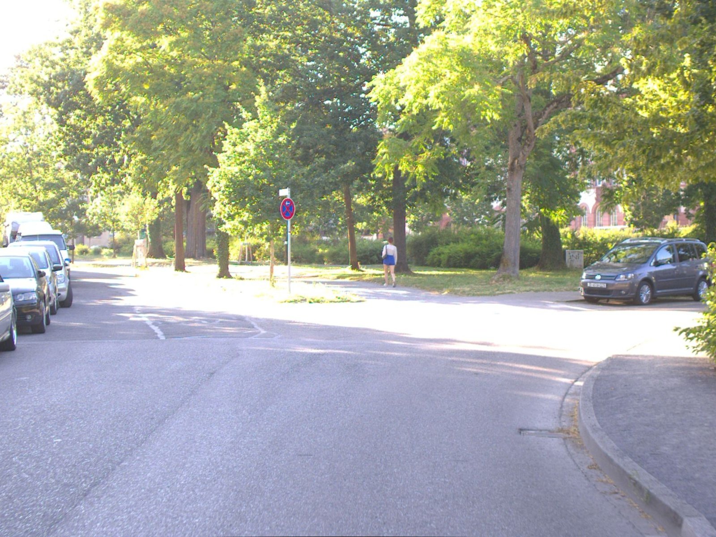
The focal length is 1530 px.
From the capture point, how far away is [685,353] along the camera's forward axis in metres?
20.5

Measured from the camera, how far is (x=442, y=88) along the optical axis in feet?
134

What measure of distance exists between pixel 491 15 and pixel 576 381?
25.8 m

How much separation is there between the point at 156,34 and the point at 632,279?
26844mm

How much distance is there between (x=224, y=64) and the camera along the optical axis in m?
59.6

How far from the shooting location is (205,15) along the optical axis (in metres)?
59.6

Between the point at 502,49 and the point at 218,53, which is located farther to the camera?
the point at 218,53

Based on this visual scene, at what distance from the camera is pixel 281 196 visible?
4839cm

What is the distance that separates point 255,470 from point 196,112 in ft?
161

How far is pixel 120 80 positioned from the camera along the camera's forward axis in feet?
204

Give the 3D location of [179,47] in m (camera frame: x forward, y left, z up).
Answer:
(59.16, 6.91, 8.50)

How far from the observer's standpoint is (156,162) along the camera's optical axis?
65.7m

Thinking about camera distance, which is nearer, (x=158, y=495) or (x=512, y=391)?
(x=158, y=495)

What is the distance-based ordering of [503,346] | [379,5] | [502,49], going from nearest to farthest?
[503,346]
[502,49]
[379,5]

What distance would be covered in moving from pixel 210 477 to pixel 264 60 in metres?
51.2

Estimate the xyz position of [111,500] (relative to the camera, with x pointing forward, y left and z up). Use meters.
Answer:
(8.98, 1.45, -1.35)

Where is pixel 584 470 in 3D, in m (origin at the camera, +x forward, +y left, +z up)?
(11.13, -1.64, -1.45)

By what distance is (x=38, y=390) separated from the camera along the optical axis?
16.2 meters

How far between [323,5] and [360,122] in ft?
15.4

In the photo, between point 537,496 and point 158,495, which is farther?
point 537,496

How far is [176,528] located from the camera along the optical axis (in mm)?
8181

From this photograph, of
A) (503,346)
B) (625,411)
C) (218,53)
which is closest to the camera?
(625,411)

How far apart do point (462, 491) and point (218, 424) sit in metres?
3.62
